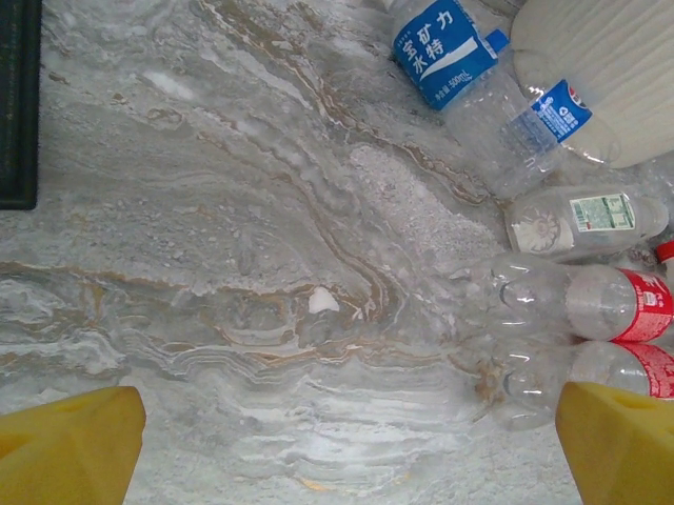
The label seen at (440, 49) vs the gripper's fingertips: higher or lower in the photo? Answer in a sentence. The label seen at (440, 49) is higher in the photo.
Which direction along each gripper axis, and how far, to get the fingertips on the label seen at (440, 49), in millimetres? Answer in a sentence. It's 71 millimetres to the right, 77 millimetres up and 285 millimetres forward in the gripper's frame.
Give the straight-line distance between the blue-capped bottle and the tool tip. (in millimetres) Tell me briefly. Roughly 316 millimetres.
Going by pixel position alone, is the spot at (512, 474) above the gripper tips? Nope.
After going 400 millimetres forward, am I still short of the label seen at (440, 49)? Nope
